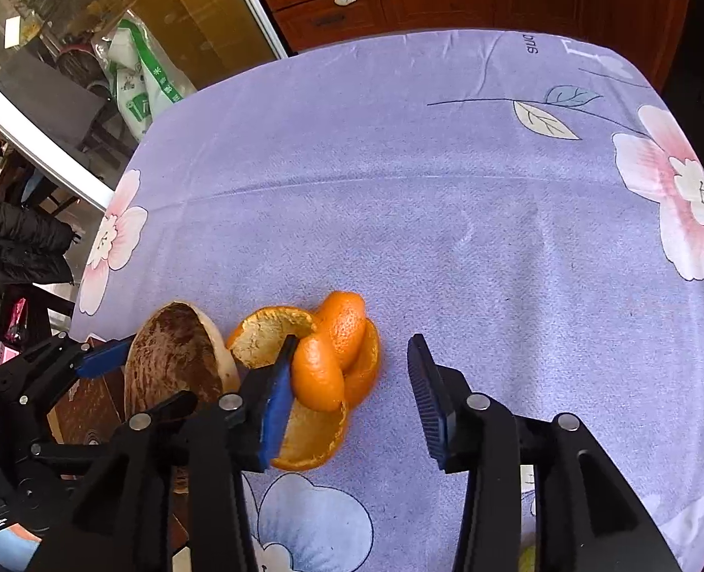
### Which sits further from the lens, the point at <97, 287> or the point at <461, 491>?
The point at <97, 287>

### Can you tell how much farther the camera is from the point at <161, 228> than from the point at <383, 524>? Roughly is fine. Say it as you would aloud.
Four inches

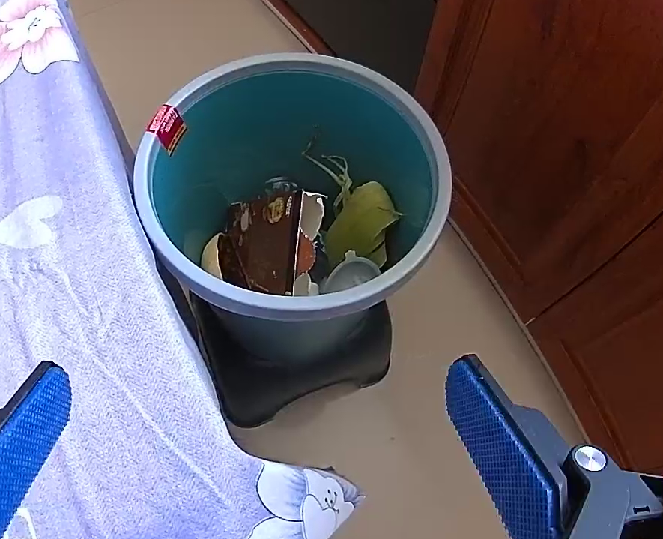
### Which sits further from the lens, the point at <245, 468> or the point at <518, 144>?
The point at <518, 144>

